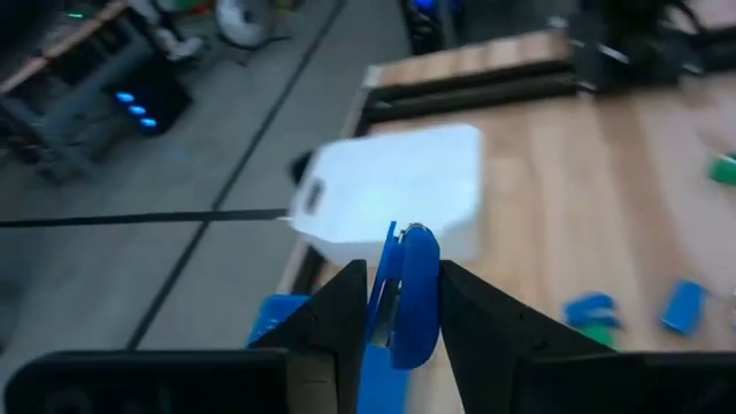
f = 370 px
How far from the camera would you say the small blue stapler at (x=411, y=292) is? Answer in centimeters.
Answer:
It's 9.8 cm away.
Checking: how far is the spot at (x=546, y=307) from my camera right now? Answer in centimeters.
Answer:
Roughly 33.0 cm from the viewpoint.
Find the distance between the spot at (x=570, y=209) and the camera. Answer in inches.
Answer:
Somewhere near 15.2 in.
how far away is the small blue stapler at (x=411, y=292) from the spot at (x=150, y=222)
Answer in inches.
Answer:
It's about 99.2 in.
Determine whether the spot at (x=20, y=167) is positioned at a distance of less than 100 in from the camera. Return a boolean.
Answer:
False
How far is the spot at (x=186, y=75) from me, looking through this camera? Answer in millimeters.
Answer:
The camera is 3870 mm from the spot at (x=186, y=75).
